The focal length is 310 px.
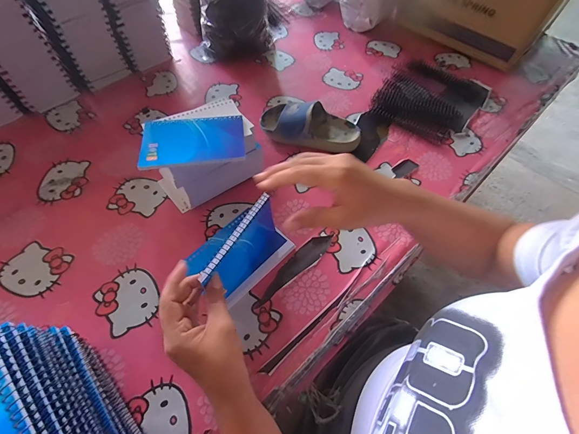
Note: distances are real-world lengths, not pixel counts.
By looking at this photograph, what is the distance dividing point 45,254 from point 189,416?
299mm

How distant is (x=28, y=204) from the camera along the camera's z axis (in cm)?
46.7

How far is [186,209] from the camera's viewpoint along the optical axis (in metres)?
0.470

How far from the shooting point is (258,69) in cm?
66.6

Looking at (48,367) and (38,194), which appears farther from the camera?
(38,194)

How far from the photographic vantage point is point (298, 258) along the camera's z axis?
1.432ft

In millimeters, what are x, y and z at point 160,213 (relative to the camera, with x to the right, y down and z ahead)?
(-197, -5, 466)

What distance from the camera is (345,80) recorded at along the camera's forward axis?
65.7 centimetres

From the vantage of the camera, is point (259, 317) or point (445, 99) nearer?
point (259, 317)

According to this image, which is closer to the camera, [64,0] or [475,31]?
[64,0]

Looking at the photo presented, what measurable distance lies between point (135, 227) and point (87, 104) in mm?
320

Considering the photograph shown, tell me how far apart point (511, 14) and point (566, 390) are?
738mm

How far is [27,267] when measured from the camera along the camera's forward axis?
414 mm

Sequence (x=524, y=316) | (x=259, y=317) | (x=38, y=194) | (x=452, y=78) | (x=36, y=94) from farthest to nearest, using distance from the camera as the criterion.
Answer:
1. (x=452, y=78)
2. (x=36, y=94)
3. (x=38, y=194)
4. (x=259, y=317)
5. (x=524, y=316)

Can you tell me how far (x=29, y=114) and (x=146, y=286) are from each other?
43.7 centimetres

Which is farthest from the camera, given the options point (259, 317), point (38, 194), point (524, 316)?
point (38, 194)

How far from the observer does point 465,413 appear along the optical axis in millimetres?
193

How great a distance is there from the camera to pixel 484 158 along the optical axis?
54.0cm

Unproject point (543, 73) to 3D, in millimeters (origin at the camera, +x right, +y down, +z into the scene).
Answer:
(580, -327, 696)

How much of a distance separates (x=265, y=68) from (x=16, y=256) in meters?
0.556

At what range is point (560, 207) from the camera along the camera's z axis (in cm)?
150.4

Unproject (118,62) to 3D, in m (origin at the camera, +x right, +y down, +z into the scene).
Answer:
(-0.345, -0.311, 0.614)

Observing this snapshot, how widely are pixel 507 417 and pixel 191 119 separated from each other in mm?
436
